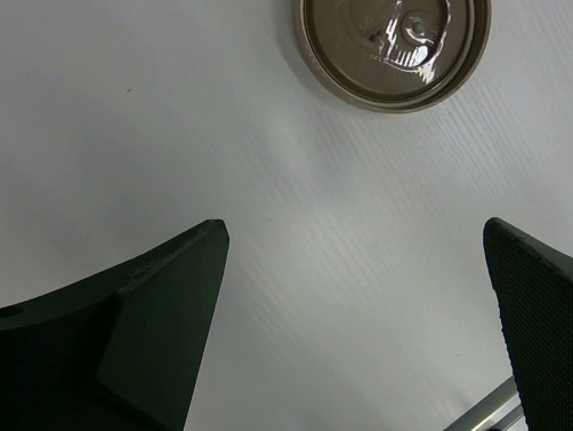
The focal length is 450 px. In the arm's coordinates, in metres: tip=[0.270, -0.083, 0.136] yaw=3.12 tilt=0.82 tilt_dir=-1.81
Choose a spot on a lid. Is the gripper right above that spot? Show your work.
Lid: pixel (394, 9)
Going straight down, the gripper lands at: (309, 190)
Offset right in the image ≈ 0.051 m
Offset up in the image ≈ 0.106 m
Image right, in the arm's axes = (cos(yaw), sin(yaw)) = (cos(3.12), sin(3.12)) = (-1.000, 0.022)
Image up, in the arm's axes = (-sin(yaw), cos(yaw)) = (-0.022, -1.000)
Move = offset right * image right + offset up * image up = 0.051 * (-1.000, 0.022) + 0.106 * (-0.022, -1.000) = (-0.053, -0.105) m
Target = tip + move = (0.270, -0.083) + (-0.053, -0.105) = (0.217, -0.188) m
Length of the move = sqrt((-0.053)^2 + (-0.105)^2) = 0.118 m
Lined up (within 0.02 m)? 0.118 >= 0.02, so no
